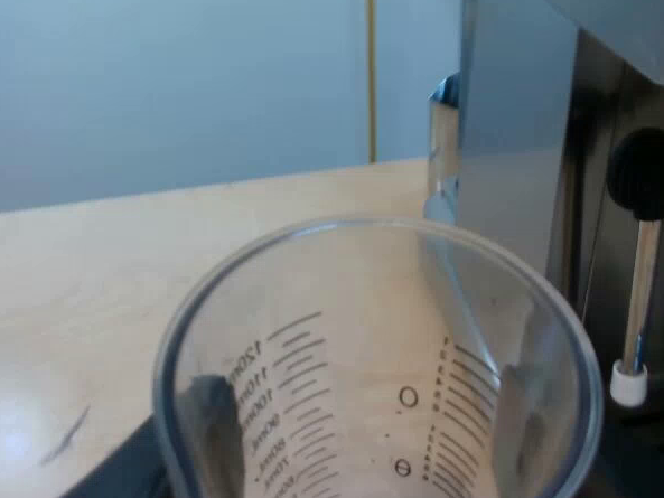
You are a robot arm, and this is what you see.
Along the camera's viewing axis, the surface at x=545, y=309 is 9.5 centimeters out.
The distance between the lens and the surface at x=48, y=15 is 91.3 centimeters.
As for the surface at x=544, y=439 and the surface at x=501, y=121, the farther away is the surface at x=501, y=121.
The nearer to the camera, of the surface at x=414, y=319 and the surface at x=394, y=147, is the surface at x=414, y=319.
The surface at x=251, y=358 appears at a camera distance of 10.7 centimeters.
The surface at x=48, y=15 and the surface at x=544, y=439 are 97.1 centimeters apart.
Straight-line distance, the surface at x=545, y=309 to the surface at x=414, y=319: 2.3 centimeters.
